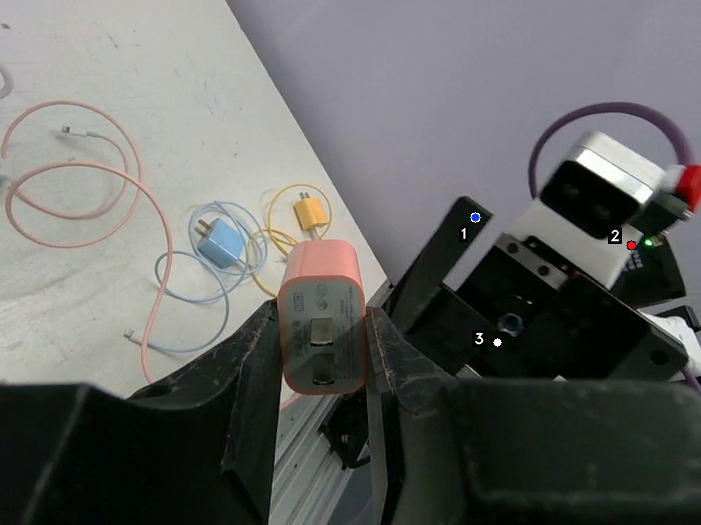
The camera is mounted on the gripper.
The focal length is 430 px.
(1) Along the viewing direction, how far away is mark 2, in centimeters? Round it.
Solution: 22 cm
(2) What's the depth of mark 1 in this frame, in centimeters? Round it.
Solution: 22 cm
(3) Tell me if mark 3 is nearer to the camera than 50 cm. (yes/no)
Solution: yes
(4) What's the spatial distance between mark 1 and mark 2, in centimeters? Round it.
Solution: 8 cm
